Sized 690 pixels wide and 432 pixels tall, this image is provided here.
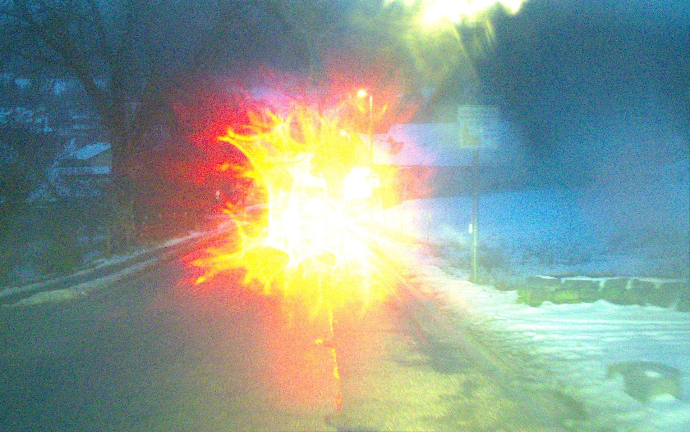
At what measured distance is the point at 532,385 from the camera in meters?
9.71

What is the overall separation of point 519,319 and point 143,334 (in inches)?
171

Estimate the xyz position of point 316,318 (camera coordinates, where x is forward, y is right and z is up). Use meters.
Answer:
(15.39, -0.33, -1.32)

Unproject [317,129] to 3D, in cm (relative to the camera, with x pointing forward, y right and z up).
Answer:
(7232, -147, 479)

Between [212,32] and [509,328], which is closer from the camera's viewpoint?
[509,328]

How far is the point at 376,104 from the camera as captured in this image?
237ft

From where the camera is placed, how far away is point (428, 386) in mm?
9852

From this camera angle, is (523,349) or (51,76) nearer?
(523,349)

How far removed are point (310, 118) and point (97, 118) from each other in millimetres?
27041

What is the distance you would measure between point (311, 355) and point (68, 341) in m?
3.19

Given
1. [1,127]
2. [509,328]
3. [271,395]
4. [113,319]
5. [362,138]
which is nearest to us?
[271,395]

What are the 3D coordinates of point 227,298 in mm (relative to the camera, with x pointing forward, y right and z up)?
(18129, -1696, -1275)

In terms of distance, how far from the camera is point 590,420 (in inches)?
328

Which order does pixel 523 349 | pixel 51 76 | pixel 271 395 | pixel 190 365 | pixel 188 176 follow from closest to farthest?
pixel 271 395 → pixel 190 365 → pixel 523 349 → pixel 51 76 → pixel 188 176

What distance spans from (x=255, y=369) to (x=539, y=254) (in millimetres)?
22794

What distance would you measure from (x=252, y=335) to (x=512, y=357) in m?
3.08

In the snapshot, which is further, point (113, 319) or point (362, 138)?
point (362, 138)

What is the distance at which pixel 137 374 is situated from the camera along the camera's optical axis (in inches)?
415

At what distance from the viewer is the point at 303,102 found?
72136mm

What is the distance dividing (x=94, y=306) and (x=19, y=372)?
24.8 feet

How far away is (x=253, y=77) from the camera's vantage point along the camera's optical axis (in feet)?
170

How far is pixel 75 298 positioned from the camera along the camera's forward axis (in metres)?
20.5

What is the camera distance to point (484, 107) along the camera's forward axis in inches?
814
